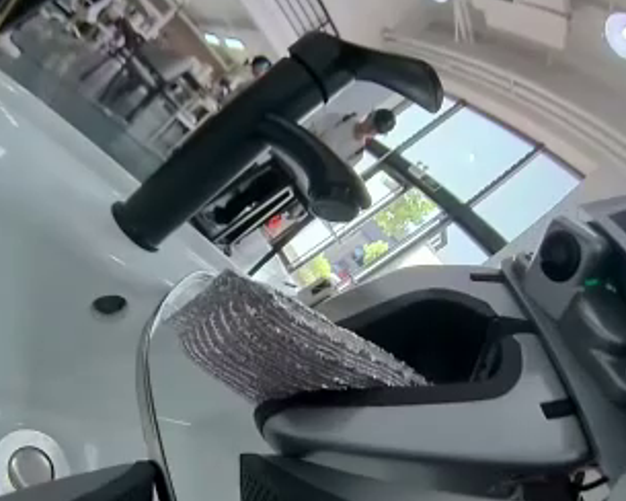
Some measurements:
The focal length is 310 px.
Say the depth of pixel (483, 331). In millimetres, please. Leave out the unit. 121
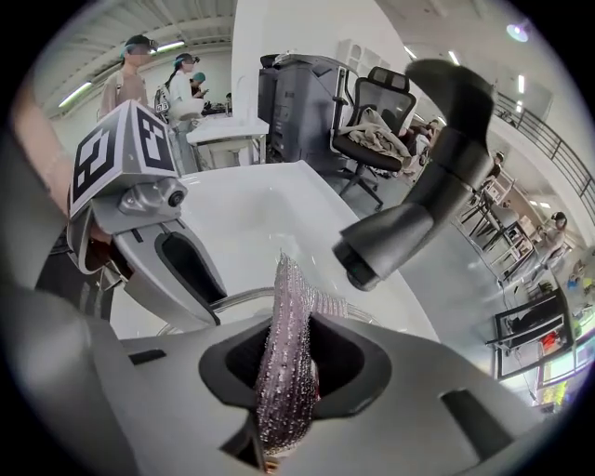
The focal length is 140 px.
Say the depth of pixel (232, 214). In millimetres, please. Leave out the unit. 235
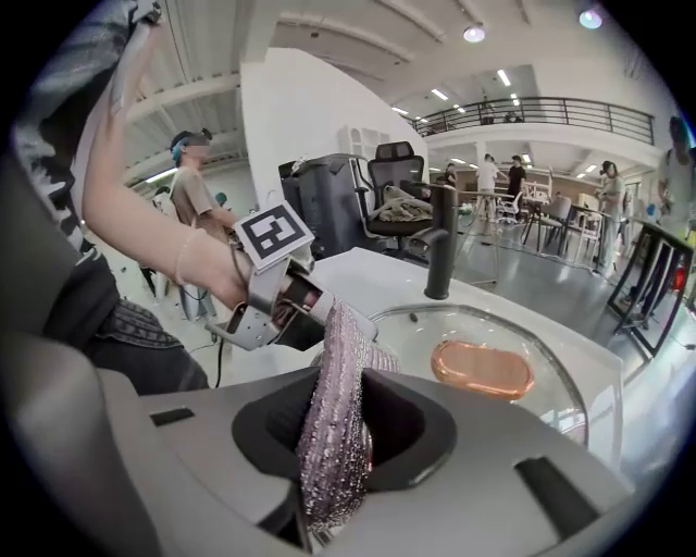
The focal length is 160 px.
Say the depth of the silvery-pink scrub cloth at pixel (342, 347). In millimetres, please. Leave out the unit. 93
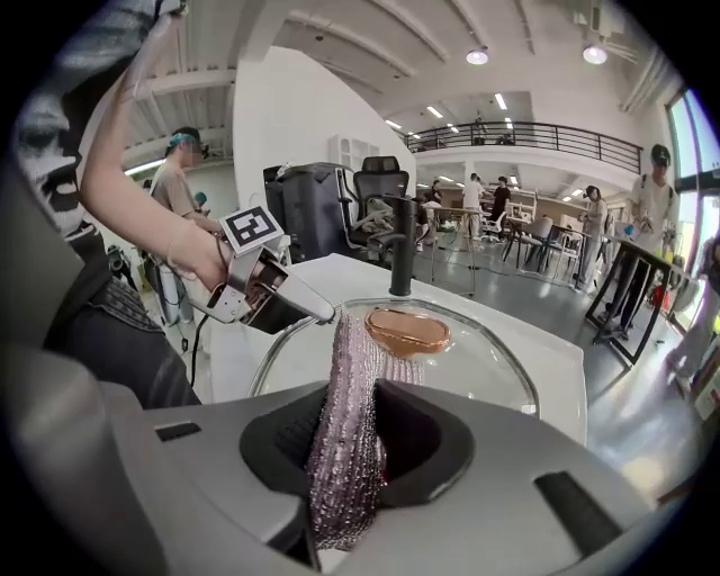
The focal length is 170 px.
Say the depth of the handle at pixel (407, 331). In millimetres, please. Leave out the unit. 133
